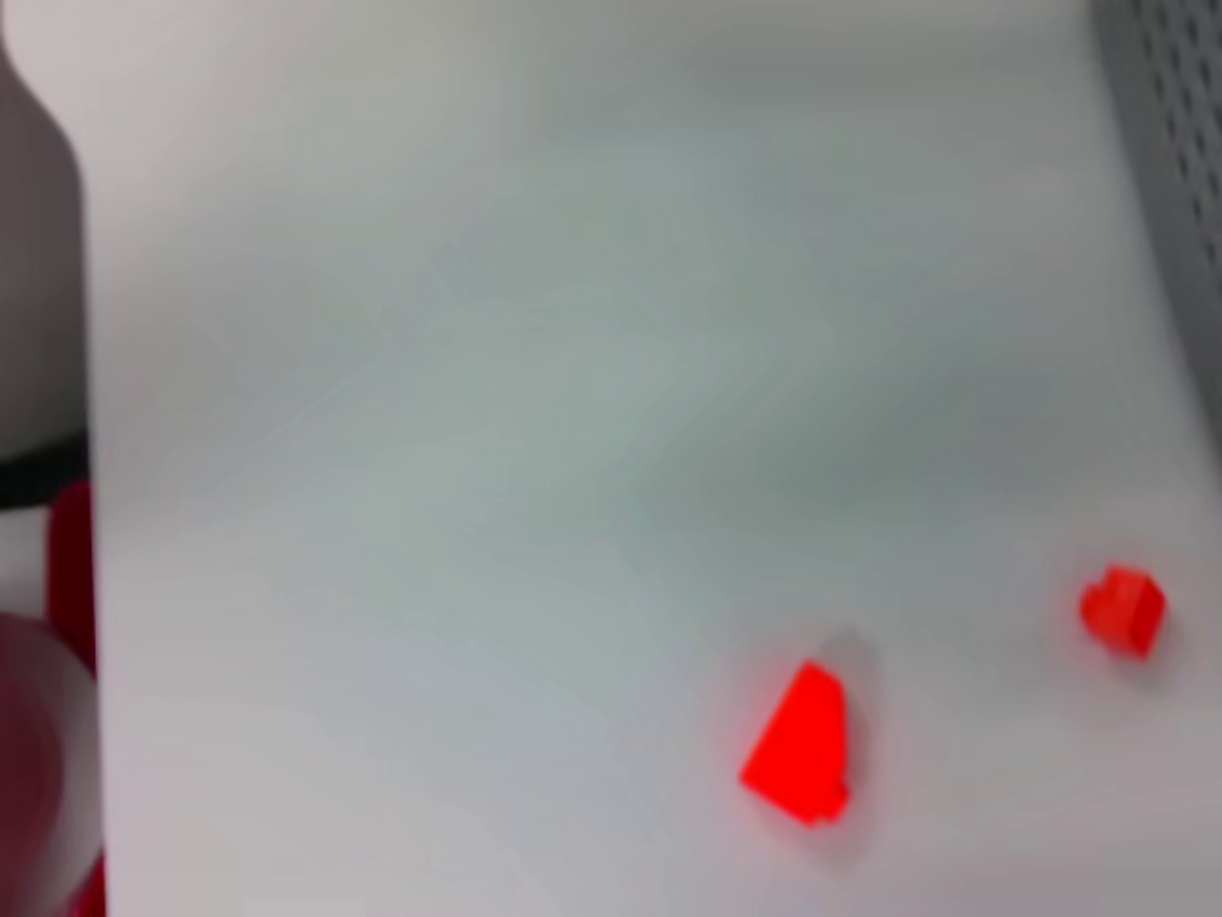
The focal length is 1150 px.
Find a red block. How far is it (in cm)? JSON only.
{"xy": [795, 765], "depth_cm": 27.5}
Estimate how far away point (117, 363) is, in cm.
32.5
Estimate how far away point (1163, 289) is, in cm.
29.7
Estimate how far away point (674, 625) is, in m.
0.291
